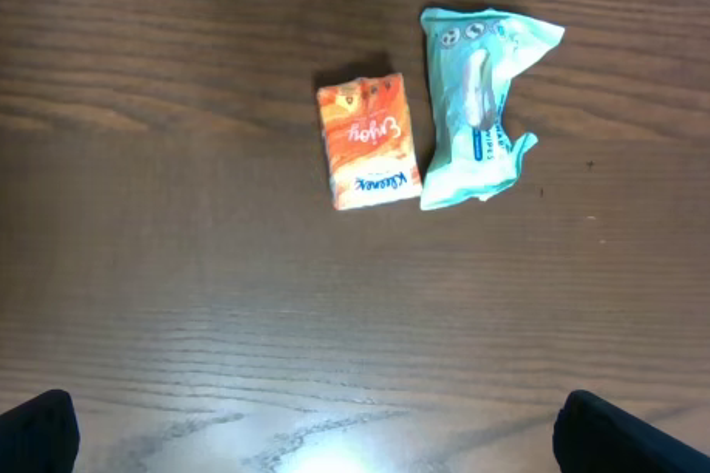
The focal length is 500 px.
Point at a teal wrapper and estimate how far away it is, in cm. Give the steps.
Position in the image: (488, 42)
Edges: (492, 10), (492, 195)
Size in the image = 195 − 10 = 185 px
Physical size ≈ 10.7 cm
Depth = focal length × physical size / size in the image = 500 × 10.7 / 185 = 28.9 cm
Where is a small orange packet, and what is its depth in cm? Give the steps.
Position in the image: (367, 135)
Edges: (358, 79), (379, 203)
Size in the image = √((379 − 358)² + (203 − 79)²) = 126 px
Physical size ≈ 7.5 cm
Depth = focal length × physical size / size in the image = 500 × 7.5 / 126 = 29.8 cm
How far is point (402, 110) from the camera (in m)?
0.29
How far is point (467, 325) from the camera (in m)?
0.33
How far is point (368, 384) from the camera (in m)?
0.33
